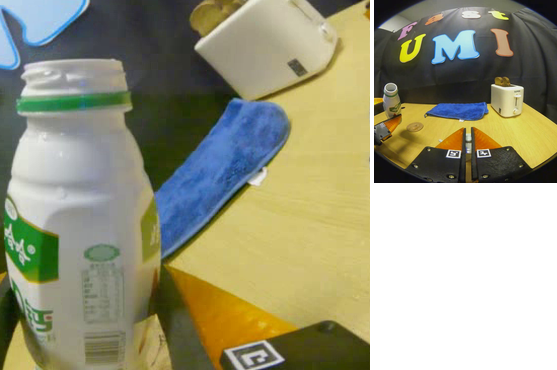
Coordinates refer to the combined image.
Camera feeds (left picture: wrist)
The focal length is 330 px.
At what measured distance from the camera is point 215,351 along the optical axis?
0.086 m

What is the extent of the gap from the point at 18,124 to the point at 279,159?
0.418m

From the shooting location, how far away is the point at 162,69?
1.850ft

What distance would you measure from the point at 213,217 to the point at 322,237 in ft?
0.589

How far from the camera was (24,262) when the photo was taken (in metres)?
0.093

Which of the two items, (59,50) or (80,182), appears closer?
(80,182)

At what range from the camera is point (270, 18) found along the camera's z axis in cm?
39.3

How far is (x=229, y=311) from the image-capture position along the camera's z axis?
4.28 inches

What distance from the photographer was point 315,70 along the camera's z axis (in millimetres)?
432

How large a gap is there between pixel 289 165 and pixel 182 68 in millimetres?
314

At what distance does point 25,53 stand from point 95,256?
0.534m

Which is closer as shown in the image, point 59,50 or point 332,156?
point 332,156

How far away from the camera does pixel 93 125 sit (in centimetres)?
9.0

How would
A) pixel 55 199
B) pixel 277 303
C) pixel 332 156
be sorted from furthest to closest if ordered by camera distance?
pixel 332 156, pixel 277 303, pixel 55 199

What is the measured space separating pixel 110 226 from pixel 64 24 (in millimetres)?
553

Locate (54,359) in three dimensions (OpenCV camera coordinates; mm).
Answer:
(-44, 83, 107)

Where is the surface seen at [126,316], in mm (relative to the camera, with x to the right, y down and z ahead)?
(-17, 55, 108)

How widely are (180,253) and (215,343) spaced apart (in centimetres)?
33.3

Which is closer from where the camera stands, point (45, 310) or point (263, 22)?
point (45, 310)

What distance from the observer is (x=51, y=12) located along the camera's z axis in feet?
1.562

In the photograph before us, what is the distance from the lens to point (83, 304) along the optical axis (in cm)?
9.9

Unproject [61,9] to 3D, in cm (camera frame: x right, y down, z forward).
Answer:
(-21.0, -36.6, 48.2)

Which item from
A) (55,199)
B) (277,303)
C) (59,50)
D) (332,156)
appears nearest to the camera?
(55,199)
